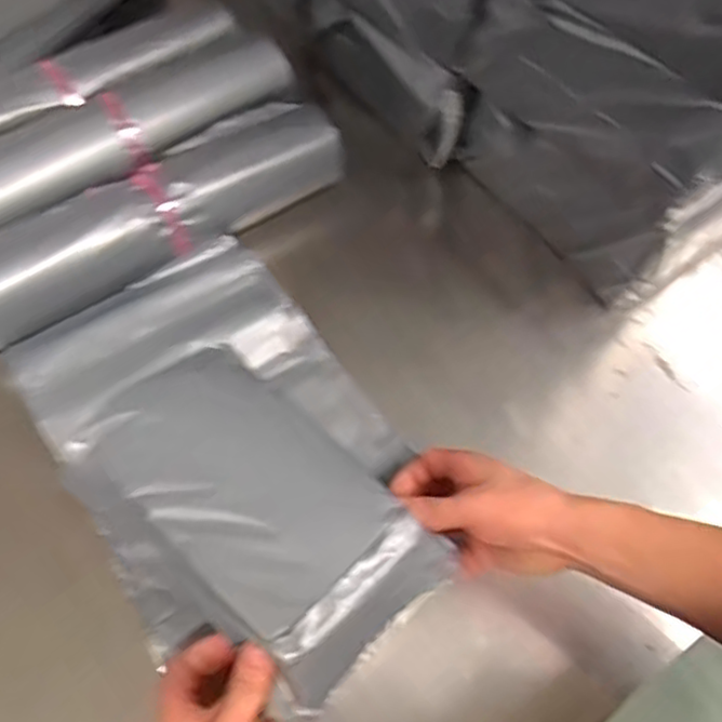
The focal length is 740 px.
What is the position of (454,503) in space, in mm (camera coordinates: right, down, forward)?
(65, 99, 526)

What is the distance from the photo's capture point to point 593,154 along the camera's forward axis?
25.82 inches

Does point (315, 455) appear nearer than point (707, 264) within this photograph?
Yes

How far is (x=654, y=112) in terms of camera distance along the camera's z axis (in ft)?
1.95

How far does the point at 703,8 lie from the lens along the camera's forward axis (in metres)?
0.51

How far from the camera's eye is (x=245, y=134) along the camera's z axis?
2.590 feet

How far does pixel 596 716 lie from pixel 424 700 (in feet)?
0.43

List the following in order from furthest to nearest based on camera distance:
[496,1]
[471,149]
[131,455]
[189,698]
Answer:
1. [471,149]
2. [496,1]
3. [131,455]
4. [189,698]

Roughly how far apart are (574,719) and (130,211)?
1.871 feet

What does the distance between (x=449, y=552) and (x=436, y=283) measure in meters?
0.51

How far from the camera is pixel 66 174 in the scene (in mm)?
723

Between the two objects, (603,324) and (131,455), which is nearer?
(131,455)

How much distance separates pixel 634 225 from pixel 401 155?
0.29 m

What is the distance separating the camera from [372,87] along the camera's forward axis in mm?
844

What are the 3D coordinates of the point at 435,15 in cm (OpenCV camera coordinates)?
(7.0, -32.7, 69.2)

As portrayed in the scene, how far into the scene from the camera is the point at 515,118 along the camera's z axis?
71.7 cm

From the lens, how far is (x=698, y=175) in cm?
59.0

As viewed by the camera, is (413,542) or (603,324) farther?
(603,324)

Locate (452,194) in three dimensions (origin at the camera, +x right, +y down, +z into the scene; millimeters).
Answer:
(107, -196, 866)

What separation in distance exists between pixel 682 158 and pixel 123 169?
518 millimetres

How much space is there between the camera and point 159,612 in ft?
1.84

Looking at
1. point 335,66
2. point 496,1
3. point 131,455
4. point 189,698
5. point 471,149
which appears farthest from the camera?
point 335,66

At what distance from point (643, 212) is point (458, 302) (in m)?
0.35
